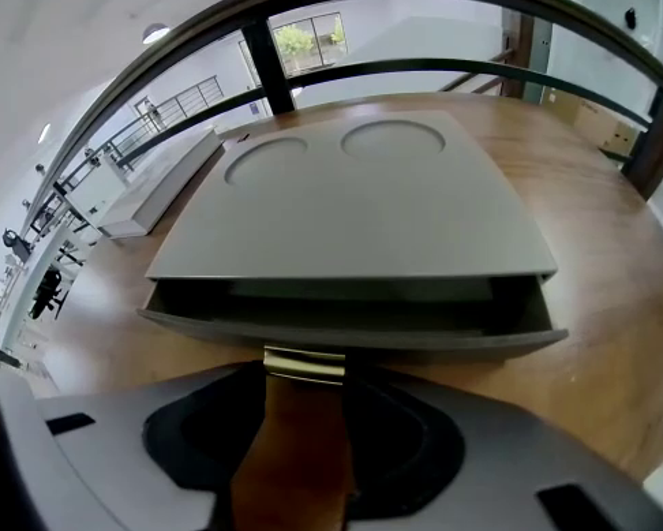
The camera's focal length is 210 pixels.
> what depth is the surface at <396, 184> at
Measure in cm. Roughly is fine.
About 11 centimeters.
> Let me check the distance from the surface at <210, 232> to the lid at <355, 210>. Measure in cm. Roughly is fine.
Estimated: 9 centimeters.
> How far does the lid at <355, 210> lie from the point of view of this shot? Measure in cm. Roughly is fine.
Depth: 11 centimeters.
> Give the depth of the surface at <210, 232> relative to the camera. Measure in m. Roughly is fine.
The surface at <210, 232> sits about 0.12 meters away.
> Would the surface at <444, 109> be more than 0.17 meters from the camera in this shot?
Yes
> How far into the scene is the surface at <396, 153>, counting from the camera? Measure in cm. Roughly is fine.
About 13 centimeters.
